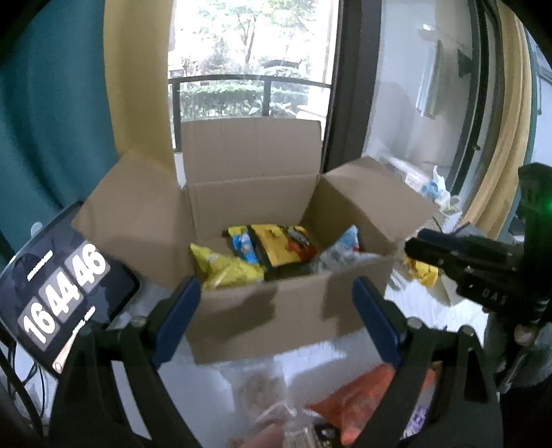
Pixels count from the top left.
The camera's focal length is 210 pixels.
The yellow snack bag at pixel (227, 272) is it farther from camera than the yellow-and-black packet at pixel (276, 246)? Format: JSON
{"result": false}
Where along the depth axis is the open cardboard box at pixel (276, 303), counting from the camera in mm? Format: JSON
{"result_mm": 195}
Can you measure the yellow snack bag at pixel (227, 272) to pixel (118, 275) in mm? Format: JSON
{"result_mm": 186}
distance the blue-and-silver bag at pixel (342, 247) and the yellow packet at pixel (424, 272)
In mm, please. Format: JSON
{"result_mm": 186}
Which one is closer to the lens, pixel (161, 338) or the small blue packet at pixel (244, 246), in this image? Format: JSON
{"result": "pixel (161, 338)"}
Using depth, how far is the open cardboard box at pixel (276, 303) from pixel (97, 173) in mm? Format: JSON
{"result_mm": 267}
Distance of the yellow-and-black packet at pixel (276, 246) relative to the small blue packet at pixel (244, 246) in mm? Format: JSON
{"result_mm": 54}
